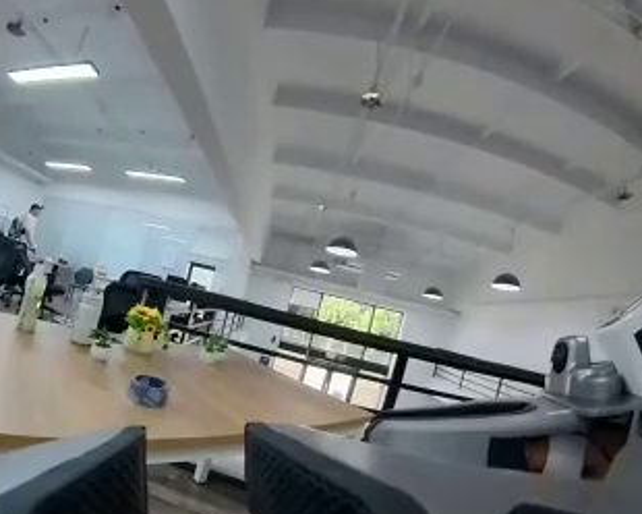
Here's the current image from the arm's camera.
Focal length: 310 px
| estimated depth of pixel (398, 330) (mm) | 6947 |
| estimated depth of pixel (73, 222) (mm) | 4601 |
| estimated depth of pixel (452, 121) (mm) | 4158 |
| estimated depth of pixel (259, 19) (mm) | 2426 |
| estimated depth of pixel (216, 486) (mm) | 1379 |
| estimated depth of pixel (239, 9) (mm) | 1884 |
